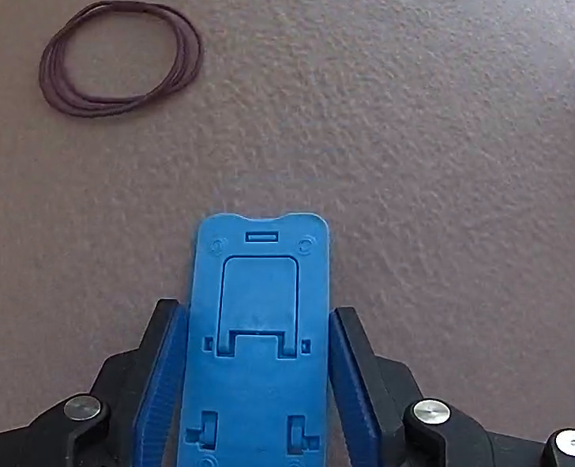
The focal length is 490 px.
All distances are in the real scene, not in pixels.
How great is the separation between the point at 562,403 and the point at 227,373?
0.12m

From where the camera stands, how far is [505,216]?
166mm

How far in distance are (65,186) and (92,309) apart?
0.123 feet

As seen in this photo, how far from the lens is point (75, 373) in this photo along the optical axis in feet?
0.38

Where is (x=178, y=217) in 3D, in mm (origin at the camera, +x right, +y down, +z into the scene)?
(-31, -4, 137)

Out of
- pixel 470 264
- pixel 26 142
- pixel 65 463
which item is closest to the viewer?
pixel 65 463

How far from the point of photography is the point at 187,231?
5.38 inches

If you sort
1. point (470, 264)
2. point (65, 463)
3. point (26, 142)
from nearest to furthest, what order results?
1. point (65, 463)
2. point (26, 142)
3. point (470, 264)

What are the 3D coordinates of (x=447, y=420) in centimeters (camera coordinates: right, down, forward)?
(2.7, 3.2, 7.6)

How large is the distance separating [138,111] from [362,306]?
92 mm

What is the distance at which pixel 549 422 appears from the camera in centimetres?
14.3

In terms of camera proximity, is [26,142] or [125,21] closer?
[26,142]

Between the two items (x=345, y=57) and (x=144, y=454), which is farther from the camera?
(x=345, y=57)

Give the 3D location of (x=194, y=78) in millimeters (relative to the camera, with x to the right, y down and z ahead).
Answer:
(-31, -51, 154)

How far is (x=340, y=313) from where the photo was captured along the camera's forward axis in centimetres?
11.7

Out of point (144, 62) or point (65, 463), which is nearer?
point (65, 463)

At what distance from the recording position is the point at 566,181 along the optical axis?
18.0 centimetres

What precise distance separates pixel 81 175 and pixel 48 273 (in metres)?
0.03

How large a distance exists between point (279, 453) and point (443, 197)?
3.94 inches

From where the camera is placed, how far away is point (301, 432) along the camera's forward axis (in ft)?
0.36

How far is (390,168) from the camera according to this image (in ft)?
0.52

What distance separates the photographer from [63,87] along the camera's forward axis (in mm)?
141
